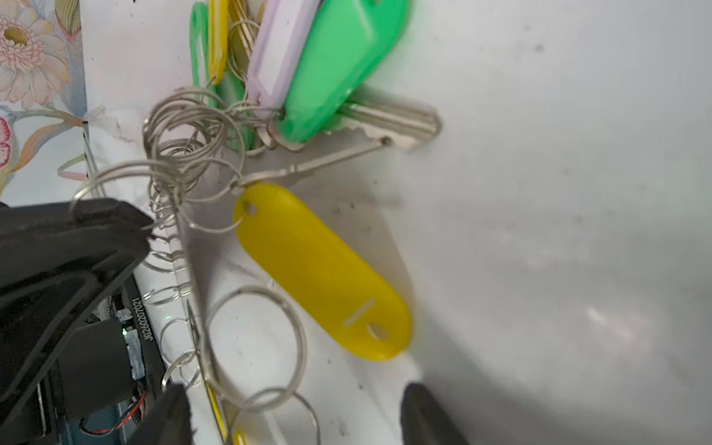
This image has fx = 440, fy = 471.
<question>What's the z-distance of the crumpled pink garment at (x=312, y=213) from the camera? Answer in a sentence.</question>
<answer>There isn't a crumpled pink garment in this view.</answer>
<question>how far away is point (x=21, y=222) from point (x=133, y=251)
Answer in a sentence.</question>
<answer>Point (x=133, y=251) and point (x=21, y=222) are 2.4 cm apart.</answer>
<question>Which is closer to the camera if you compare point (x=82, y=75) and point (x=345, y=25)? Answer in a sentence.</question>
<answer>Of point (x=82, y=75) and point (x=345, y=25), the camera is closer to point (x=345, y=25).</answer>
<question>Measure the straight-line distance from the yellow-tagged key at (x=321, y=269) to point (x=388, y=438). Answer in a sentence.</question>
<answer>distance from the yellow-tagged key at (x=321, y=269) to point (x=388, y=438) is roughly 4.3 cm</answer>
